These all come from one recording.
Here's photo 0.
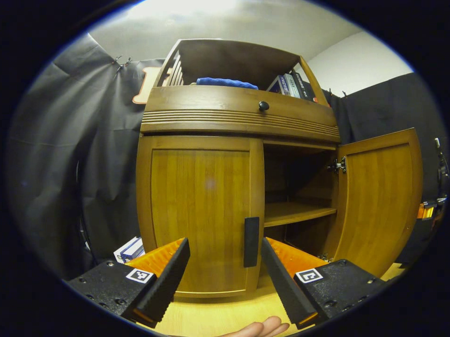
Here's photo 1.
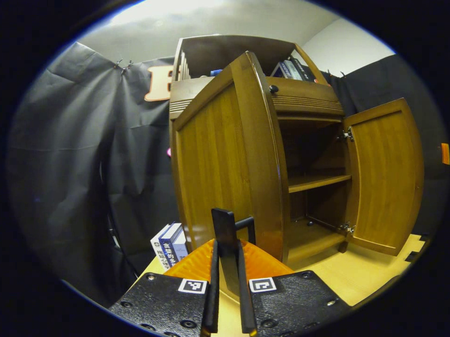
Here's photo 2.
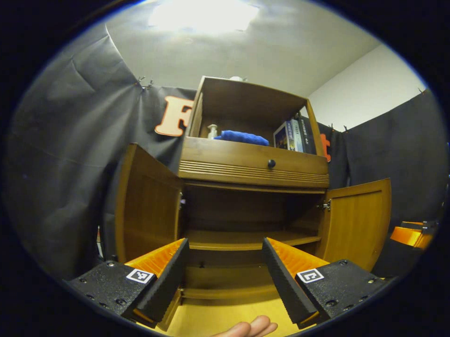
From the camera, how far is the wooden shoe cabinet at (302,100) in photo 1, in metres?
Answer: 0.347 meters
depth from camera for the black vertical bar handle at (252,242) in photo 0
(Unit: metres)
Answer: 0.264 meters
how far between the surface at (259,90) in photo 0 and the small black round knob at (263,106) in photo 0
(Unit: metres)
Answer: 0.080 meters
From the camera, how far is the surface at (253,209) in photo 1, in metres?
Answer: 0.146 meters
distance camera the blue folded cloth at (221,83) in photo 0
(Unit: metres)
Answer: 0.340 meters
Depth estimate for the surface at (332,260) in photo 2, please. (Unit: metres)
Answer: 0.329 meters
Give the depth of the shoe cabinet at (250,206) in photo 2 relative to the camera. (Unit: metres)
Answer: 0.730 meters
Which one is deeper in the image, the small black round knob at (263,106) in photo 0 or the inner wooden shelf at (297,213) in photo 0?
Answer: the inner wooden shelf
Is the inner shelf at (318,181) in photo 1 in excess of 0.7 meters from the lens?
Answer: no
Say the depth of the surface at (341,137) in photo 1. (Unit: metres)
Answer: 0.388 meters
